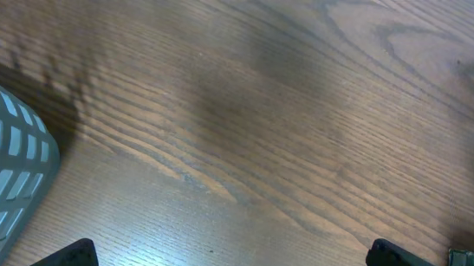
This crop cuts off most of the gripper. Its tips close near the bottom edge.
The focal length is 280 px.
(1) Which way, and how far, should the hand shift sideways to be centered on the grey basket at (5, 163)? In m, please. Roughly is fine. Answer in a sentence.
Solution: Measured sideways from the fingers, the position of the grey basket at (5, 163) is 0.15 m left.
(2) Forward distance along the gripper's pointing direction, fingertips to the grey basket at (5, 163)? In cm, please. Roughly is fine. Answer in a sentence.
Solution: To be level with the grey basket at (5, 163), the gripper must still advance 9 cm.
